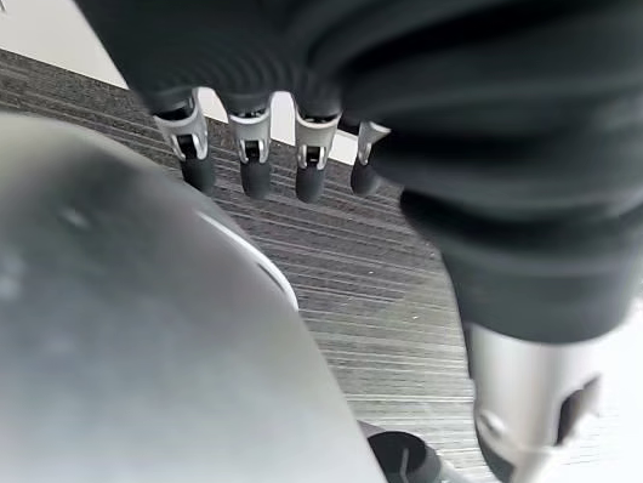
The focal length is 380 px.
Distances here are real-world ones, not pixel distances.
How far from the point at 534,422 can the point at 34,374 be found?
119mm

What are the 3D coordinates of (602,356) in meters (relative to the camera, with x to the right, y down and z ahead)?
(0.060, 0.025, 0.082)

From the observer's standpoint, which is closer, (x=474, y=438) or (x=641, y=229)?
(x=641, y=229)

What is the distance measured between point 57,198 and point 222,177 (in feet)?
1.65

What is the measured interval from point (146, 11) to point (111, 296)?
71 millimetres

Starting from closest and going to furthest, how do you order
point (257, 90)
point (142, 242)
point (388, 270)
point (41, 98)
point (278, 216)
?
point (257, 90)
point (142, 242)
point (41, 98)
point (278, 216)
point (388, 270)

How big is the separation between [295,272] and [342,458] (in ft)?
1.82

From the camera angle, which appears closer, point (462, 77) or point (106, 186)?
point (462, 77)

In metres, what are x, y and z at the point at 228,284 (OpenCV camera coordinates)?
(-0.033, 0.015, 0.131)

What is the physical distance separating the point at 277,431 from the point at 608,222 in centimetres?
8.9

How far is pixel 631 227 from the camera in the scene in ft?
0.21

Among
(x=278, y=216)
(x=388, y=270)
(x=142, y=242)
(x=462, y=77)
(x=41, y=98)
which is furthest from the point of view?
(x=388, y=270)

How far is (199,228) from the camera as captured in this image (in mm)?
143

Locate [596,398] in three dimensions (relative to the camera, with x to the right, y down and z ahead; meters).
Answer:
(0.066, 0.038, 0.091)

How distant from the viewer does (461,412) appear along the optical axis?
2.766 feet

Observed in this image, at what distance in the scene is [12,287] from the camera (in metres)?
0.09

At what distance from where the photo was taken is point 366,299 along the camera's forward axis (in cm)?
73.4

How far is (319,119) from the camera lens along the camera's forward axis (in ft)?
0.43

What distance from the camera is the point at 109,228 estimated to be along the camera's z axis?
0.12 metres

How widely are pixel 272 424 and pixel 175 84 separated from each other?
8.8cm

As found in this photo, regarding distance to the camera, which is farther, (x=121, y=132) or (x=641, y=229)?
(x=121, y=132)

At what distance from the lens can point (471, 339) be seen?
0.09 m

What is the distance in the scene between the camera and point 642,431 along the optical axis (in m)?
1.19
